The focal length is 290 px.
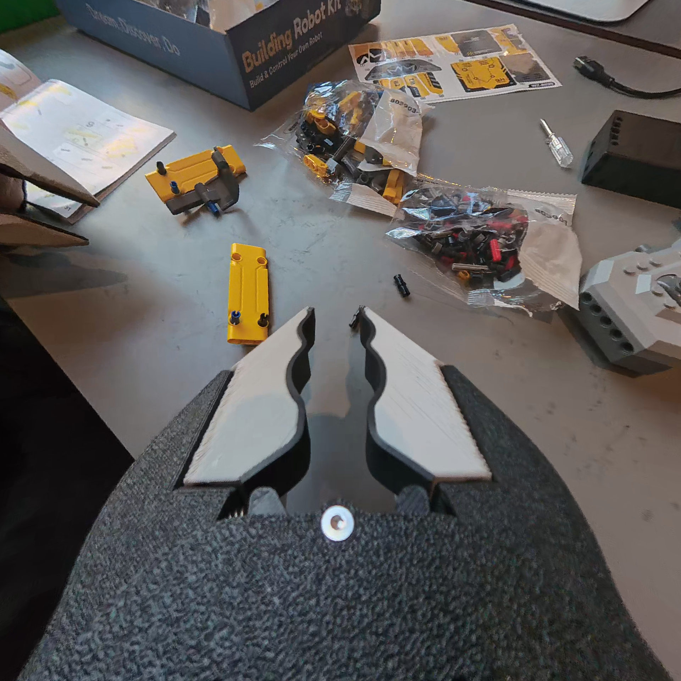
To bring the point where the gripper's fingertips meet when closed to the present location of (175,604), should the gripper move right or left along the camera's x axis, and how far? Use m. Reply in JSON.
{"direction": "left", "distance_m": 0.024}

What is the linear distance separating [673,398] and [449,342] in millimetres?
121

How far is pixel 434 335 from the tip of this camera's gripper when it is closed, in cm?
6.6

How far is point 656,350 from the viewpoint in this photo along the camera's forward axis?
0.454 feet

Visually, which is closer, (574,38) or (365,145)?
(365,145)

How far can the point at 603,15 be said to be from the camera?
1.060 ft

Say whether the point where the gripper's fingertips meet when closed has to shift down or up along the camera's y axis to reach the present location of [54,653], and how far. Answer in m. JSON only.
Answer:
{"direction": "down", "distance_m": 0.058}

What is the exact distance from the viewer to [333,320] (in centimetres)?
18.6

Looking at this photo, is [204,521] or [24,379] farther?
[24,379]

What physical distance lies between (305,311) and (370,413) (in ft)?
0.221

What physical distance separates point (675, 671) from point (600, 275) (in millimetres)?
174

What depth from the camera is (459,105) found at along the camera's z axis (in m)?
0.273

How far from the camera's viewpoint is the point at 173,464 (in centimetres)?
6.5

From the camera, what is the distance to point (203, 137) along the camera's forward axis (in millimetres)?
268

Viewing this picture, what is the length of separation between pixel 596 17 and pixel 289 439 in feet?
1.810

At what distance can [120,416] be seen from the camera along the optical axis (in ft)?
0.544

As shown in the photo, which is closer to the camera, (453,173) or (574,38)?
(453,173)

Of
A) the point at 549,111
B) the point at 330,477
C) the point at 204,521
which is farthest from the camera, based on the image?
the point at 549,111

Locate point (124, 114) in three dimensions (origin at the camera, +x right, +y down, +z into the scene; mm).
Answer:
(-213, -223, 282)

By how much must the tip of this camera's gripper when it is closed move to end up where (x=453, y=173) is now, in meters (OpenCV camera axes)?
(0.094, -0.124, 0.083)

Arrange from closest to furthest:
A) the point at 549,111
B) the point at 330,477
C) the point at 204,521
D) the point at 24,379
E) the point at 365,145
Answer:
the point at 204,521 < the point at 330,477 < the point at 365,145 < the point at 549,111 < the point at 24,379

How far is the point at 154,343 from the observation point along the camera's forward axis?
0.604 feet

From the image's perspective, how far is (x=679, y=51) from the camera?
296 mm

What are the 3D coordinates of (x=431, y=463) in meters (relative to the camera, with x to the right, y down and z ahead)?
(0.021, 0.028, 0.066)

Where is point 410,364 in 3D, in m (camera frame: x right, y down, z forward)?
(0.024, 0.008, 0.098)

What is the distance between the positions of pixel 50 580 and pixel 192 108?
1.371 ft

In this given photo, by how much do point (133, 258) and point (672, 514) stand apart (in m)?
0.353
